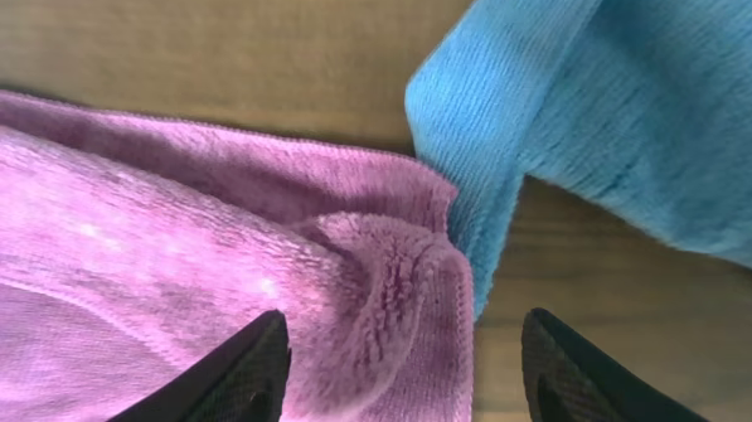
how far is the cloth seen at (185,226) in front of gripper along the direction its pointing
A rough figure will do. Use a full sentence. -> Along where the gripper points, the separation between its tips and the cloth seen at (185,226) is 47mm.
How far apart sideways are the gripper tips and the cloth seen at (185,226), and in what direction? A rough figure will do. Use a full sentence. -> The side offset from the fingertips to the cloth seen at (185,226) works out to 71mm to the left.
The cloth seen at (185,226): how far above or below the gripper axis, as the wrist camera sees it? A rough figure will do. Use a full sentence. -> The TCP, moving up or down in the tool frame to center on the cloth seen at (185,226), needs to go 5mm up.
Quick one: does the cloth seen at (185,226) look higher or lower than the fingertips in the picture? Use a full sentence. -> The cloth seen at (185,226) is higher in the picture.
